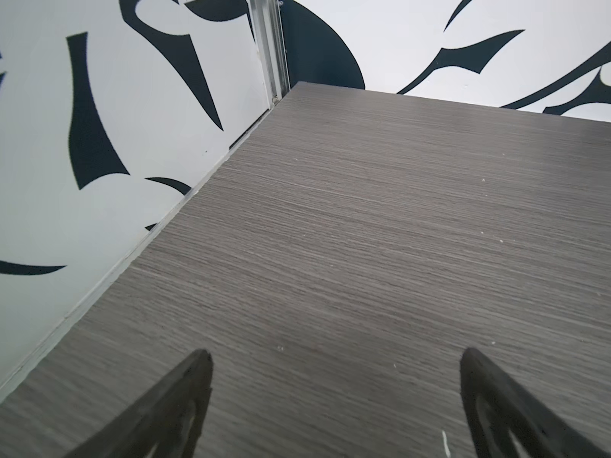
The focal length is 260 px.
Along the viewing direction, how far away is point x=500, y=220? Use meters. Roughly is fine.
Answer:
0.21m
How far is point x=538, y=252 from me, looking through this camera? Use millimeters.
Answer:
190mm
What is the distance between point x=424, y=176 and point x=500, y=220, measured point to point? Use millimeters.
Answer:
79mm
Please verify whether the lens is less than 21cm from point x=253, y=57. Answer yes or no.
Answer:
no
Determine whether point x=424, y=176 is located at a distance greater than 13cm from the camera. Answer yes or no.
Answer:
yes
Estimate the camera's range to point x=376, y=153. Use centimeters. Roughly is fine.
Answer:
29cm
